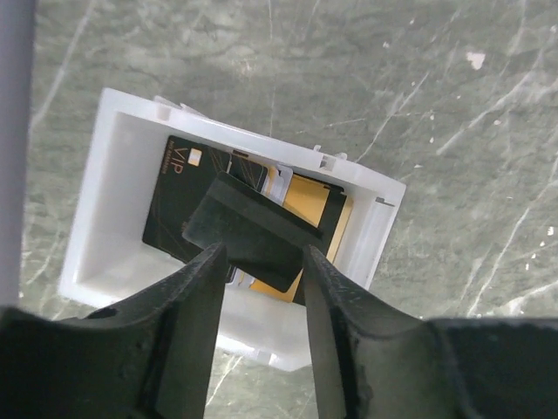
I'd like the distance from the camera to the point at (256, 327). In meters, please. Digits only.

0.22

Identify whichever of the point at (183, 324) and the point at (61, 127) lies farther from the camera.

point at (61, 127)

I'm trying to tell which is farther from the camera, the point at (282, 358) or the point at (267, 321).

point at (267, 321)

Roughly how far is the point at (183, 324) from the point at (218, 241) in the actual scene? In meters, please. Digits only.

0.16

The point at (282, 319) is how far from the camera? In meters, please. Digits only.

0.24

